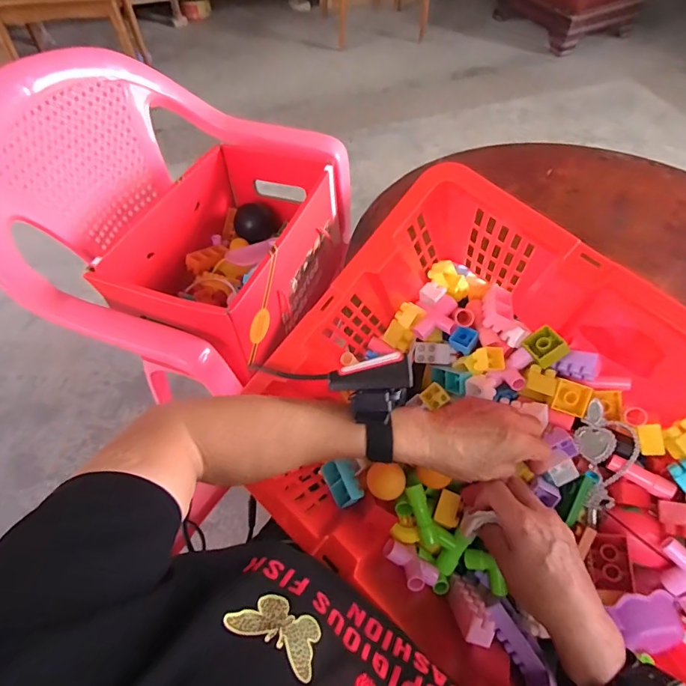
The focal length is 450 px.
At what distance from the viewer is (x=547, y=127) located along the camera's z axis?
1.793 metres

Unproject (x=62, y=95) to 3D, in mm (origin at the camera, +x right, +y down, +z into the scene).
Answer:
(-428, -378, 684)

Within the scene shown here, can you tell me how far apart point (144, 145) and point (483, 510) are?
0.803m

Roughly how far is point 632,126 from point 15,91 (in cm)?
198.5

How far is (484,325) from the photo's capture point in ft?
1.551

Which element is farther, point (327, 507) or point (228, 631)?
point (327, 507)

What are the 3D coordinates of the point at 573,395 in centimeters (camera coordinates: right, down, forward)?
(23.1, 5.3, 45.0)

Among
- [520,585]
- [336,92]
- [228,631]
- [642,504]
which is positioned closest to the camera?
[228,631]

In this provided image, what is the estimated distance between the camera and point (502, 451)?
37.7 centimetres

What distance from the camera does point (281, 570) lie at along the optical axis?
31.2 centimetres

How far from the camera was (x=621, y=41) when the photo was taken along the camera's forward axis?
2098mm

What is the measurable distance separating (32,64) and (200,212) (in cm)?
30.0

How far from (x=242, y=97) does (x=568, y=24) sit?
1432 millimetres

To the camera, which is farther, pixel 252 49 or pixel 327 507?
pixel 252 49

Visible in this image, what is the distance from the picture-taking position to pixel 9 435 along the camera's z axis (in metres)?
1.072

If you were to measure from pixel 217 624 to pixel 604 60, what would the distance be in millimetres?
2598

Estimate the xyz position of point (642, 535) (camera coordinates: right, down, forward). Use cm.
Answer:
(26.8, 17.3, 40.2)

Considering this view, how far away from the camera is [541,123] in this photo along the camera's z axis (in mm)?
1815

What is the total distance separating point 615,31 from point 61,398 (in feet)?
8.953

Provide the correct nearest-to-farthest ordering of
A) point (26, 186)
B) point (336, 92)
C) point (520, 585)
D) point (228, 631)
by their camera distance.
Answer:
1. point (228, 631)
2. point (520, 585)
3. point (26, 186)
4. point (336, 92)

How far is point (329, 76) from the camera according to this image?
200.2 cm

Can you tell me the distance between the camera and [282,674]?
0.774ft
